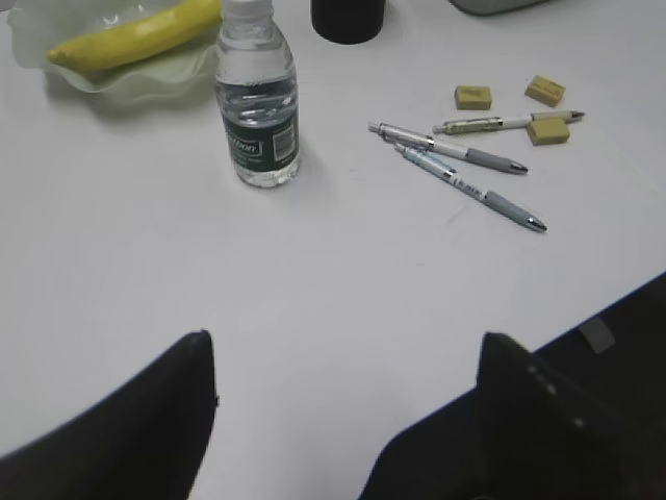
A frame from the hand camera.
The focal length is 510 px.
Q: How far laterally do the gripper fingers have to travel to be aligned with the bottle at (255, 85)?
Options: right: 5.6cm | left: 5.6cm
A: left: 5.6cm
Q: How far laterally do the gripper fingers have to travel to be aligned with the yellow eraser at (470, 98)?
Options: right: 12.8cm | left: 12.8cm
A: right: 12.8cm
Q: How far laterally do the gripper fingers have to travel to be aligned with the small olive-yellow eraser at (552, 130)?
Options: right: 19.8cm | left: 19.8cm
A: right: 19.8cm
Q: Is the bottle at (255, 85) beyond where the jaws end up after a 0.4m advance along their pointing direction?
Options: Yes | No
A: No
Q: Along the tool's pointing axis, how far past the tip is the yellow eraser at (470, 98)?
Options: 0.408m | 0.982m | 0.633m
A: 0.408m
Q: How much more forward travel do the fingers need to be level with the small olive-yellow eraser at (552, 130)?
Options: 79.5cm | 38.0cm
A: 38.0cm
